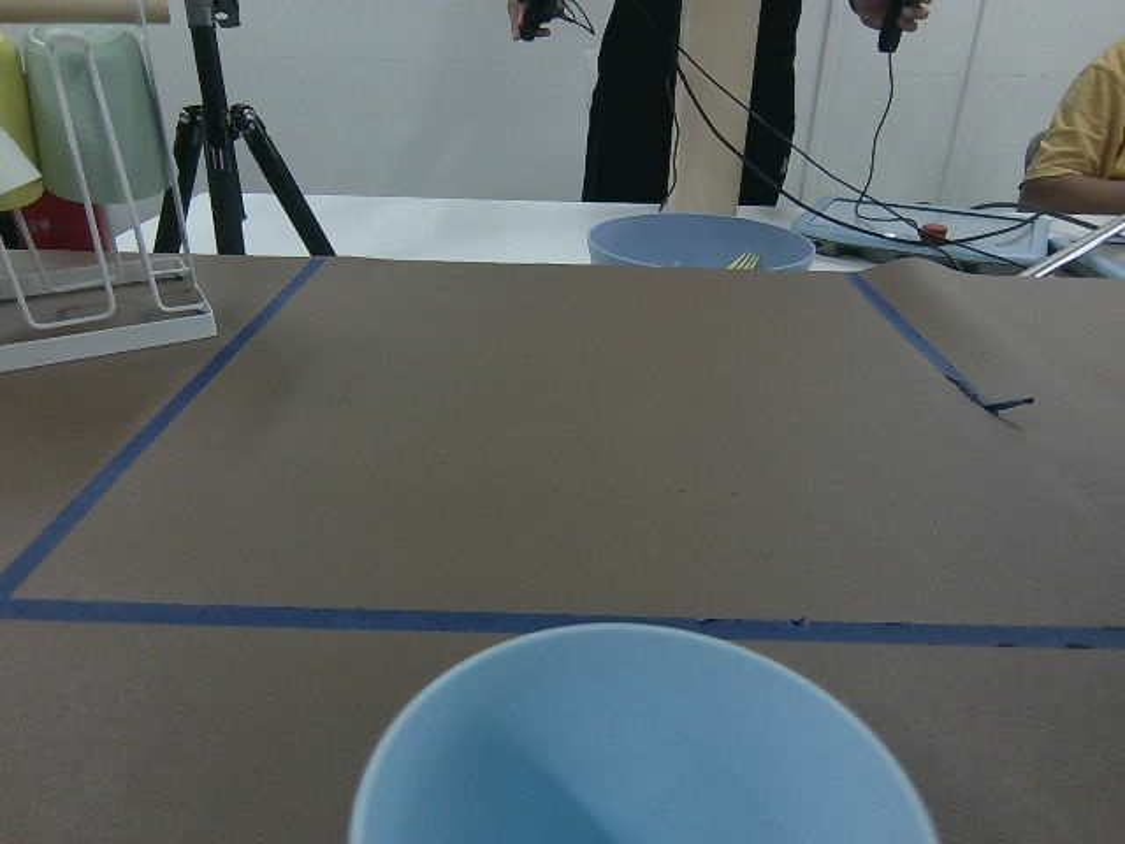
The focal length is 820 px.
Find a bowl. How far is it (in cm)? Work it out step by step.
Pixel: (645, 238)
Endpoints: (587, 237), (811, 243)
Apparent size = sqrt((811 - 587)^2 + (243 - 237)^2) = 224 px
True size: about 19.6 cm
Distance = focal length * true size / apparent size = 820 * 19.6 / 224 = 71.8 cm
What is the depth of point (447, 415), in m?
0.395
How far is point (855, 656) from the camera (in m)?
0.257
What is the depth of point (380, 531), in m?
0.310
